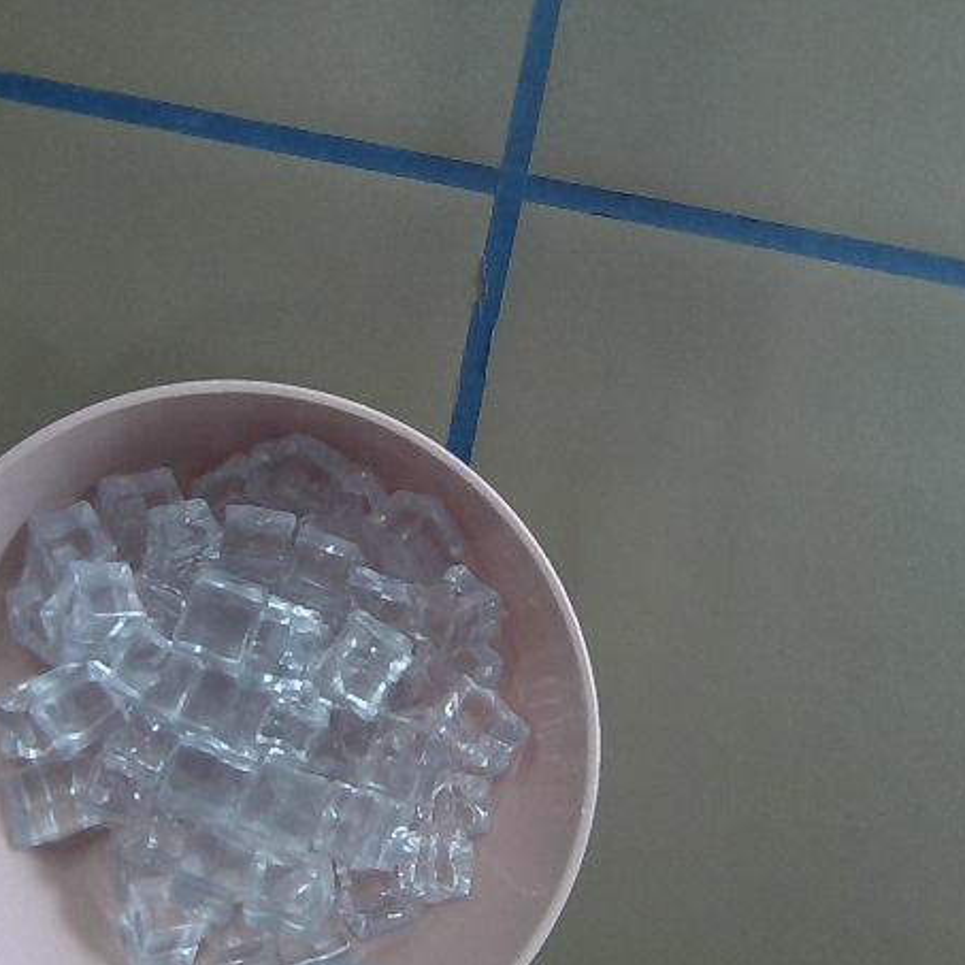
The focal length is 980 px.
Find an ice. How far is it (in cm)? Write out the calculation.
Position in the image: (124, 497)
Edges: (108, 526), (179, 492)
Size in pixels = √((179 - 108)² + (526 - 492)²) = 79 px
Physical size ≈ 2.4 cm
Distance from the camera = focal length · physical size / size in pixels = 980 · 2.4 / 79 = 29.8 cm
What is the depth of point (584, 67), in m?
0.366
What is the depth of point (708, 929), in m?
0.367
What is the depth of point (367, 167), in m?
0.365
